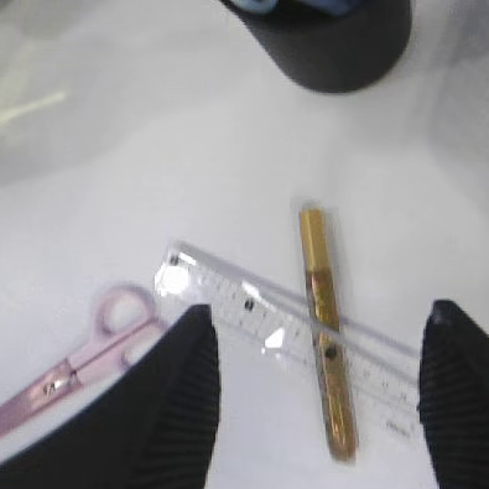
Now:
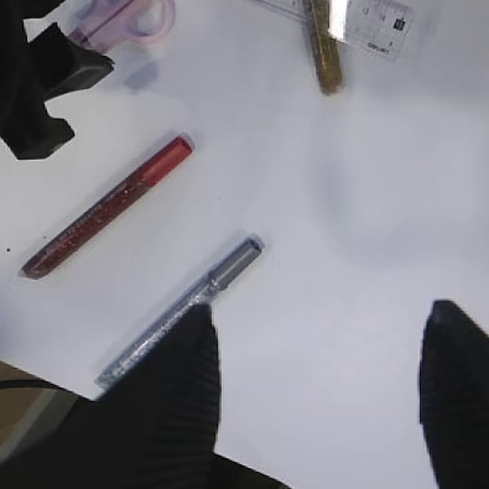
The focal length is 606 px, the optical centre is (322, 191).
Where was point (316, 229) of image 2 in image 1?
out of view
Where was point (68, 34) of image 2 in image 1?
[54, 366]
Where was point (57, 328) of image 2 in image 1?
out of view
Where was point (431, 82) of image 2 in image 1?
hidden
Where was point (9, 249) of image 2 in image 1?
out of view
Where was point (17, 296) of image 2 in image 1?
out of view
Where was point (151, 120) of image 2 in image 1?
hidden
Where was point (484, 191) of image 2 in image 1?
out of view
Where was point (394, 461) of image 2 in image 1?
out of view
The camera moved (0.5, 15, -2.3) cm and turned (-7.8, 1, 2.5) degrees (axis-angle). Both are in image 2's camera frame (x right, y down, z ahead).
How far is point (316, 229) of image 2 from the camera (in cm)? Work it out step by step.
Same point in image 1: out of view, so can't triangulate
Depth: about 35.2 cm
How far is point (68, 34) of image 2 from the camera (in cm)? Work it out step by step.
Same point in image 1: (54, 366)
Lens distortion: small
Corrected for the turn = (54, 366) rotated by (7.8, -1, -2.5) degrees = (56, 292)
Shift in y = 292 - 34 = 258 px
Pixels from centre = 292 - 191 = 101 px
Depth = (focal length * move down - pixels from centre * move ahead) / shift = (606 * 15 - 101 * (-2.3)) / 258 = (9090 - (-232.3)) / 258 = 9322.3 / 258 = 36.1 cm
